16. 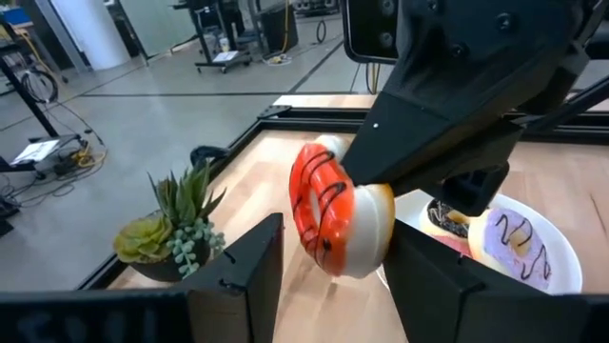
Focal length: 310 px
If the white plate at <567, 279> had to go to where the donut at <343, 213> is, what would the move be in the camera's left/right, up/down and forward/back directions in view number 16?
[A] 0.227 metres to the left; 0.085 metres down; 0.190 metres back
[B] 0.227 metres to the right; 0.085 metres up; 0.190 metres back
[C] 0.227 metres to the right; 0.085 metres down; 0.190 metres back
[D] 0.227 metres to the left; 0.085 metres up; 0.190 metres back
D
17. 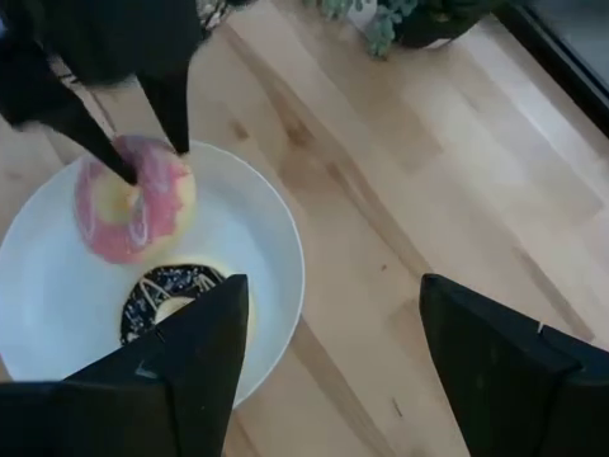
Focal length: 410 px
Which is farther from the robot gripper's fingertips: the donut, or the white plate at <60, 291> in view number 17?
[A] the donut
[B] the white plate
B
